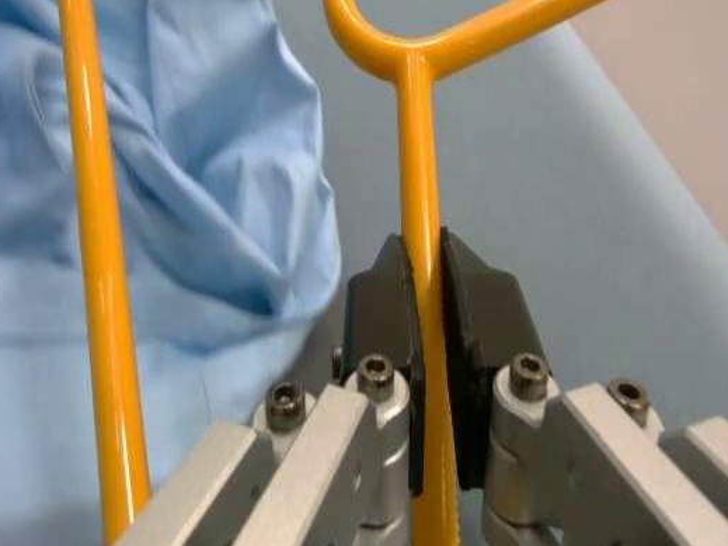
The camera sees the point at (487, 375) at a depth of 9 cm.
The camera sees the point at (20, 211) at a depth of 27 cm.
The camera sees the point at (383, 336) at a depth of 10 cm.
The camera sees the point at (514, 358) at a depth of 9 cm.
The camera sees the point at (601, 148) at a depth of 49 cm.
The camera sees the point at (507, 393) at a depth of 9 cm.
